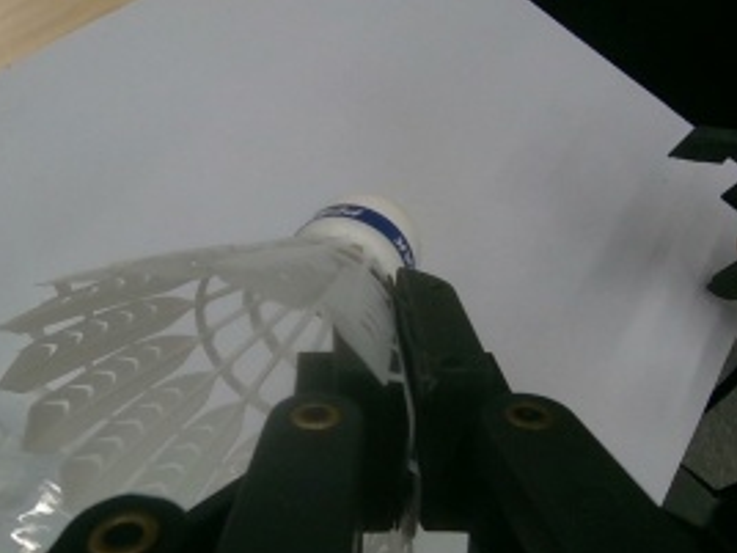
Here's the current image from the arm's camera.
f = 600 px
Looking at this photo, what's the depth of point column 559, row 224, in inches? Tell me briefly.
18.2 inches, roughly.

Give me the direct distance from point column 512, row 23 to point column 603, row 298. Answer in inches. Tell me briefly.
Around 10.4 inches, point to point.

Quick one: depth of point column 603, row 298, in inches? Tell me briefly.
Looks like 17.5 inches.

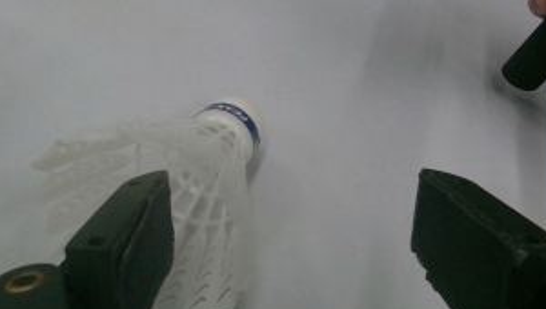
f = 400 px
Looking at this photo, what's the depth of point column 304, row 106, in inches? Tell me briefly.
7.8 inches, roughly.

Give me the direct distance from point column 304, row 106 to point column 441, row 13. Answer in inches. Tell me briefly.
Around 6.6 inches, point to point.

Quick one: depth of point column 372, row 19, in inches? Tell me briefly.
Looks like 10.4 inches.

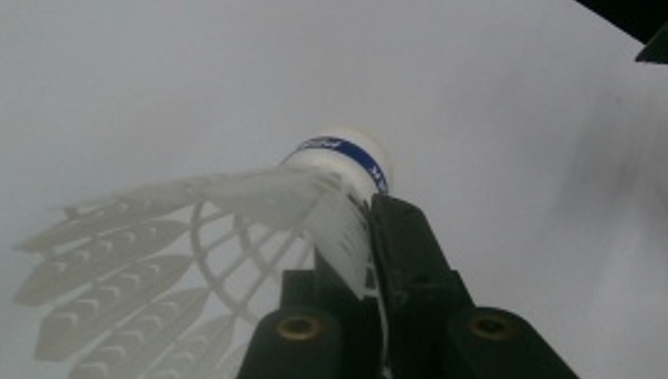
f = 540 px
Looking at this photo, what's the depth of point column 102, row 375, in inches? Tell me briefly.
8.7 inches, roughly.

Give me the direct distance from point column 179, row 90 to point column 604, row 286. Answer in inches. Tell me briefly.
Around 10.8 inches, point to point.

Quick one: depth of point column 379, row 107, in inches? Tell me briefly.
Looks like 13.4 inches.

